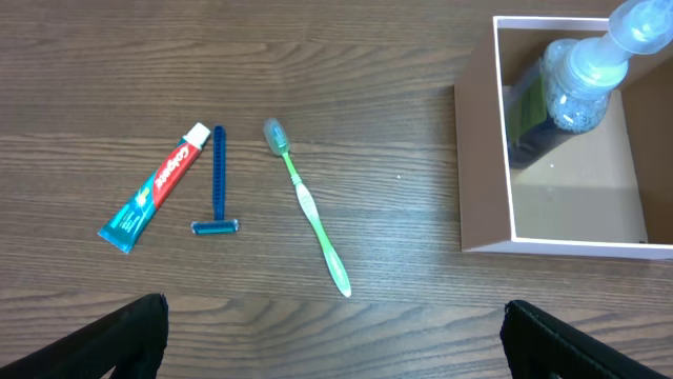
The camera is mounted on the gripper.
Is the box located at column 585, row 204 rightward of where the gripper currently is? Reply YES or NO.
YES

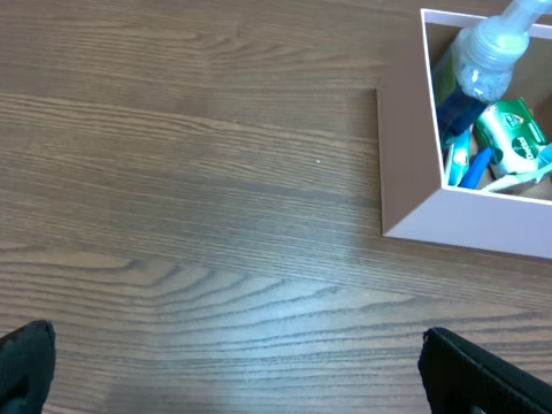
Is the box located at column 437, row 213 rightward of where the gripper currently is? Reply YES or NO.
YES

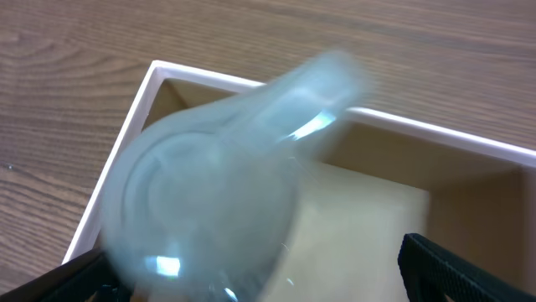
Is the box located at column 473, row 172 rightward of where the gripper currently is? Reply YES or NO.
YES

